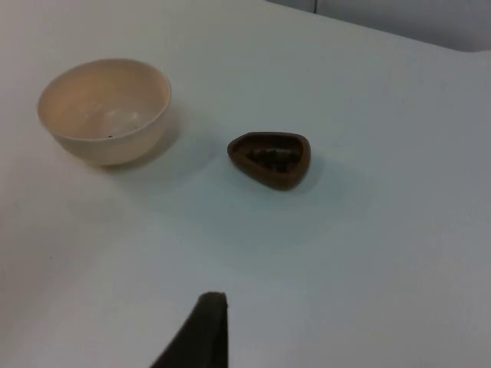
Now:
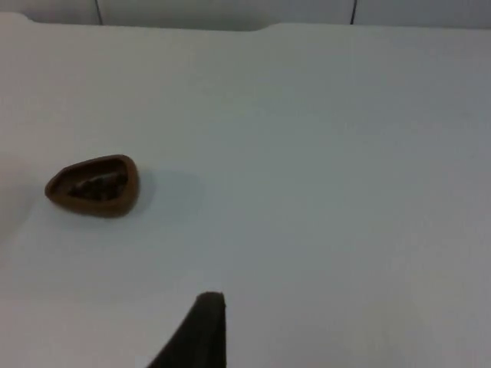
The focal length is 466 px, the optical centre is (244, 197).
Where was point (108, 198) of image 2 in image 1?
[278, 170]
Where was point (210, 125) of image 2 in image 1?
[393, 130]
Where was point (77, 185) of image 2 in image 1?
[255, 151]
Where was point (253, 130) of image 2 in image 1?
[437, 147]
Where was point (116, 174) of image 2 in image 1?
[290, 151]
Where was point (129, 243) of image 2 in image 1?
[285, 216]
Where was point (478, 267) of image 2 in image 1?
out of view
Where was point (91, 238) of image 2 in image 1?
[254, 201]
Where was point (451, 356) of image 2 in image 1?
out of view
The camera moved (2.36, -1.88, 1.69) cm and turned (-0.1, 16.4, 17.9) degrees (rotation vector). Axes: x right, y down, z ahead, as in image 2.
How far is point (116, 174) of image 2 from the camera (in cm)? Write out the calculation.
Match in image 1: (290, 151)
Lens distortion: small
Corrected for the turn = (290, 151) rotated by (0.1, -16.4, -17.9) degrees = (141, 158)
Shift in x = 141 - 116 = 25 px
Pixels from centre = 141 - 244 = -103 px
Depth = (focal length * move right - pixels from centre * move ahead) / shift = (466 * 2.36 - (-103) * 1.69) / 25 = (1099.76 - (-174.07)) / 25 = 1273.83 / 25 = 51.0 cm
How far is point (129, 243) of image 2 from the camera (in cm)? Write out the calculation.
Match in image 1: (285, 216)
Lens distortion: small
Corrected for the turn = (285, 216) rotated by (0.1, -16.4, -17.9) degrees = (156, 223)
Shift in x = 156 - 129 = 27 px
Pixels from centre = 156 - 244 = -88 px
Depth = (focal length * move right - pixels from centre * move ahead) / shift = (466 * 2.36 - (-88) * 1.69) / 27 = (1099.76 - (-148.72)) / 27 = 1248.48 / 27 = 46.2 cm
